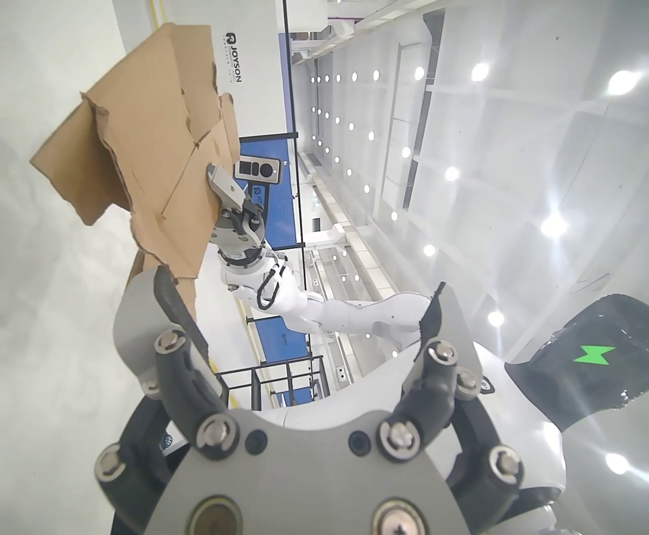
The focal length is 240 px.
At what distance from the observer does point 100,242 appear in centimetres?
31.3

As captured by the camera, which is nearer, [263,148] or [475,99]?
[263,148]

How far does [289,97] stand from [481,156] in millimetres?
3199

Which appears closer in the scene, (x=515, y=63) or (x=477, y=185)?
(x=515, y=63)

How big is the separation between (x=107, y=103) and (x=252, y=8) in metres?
3.029

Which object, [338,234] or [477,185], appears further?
[338,234]

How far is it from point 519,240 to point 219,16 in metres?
4.599

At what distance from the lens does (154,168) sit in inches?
5.09

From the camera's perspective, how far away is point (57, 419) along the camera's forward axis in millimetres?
214

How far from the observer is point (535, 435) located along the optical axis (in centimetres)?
31.2

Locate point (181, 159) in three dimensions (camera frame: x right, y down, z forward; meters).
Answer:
(-0.087, -0.075, 0.160)

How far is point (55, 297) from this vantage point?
0.768ft

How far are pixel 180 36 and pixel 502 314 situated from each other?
198.53 inches

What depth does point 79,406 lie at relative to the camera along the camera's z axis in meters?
0.245

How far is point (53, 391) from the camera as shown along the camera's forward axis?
215mm

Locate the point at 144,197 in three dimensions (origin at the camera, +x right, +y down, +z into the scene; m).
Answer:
(-0.085, -0.038, 0.121)

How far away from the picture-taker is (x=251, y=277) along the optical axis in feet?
1.222
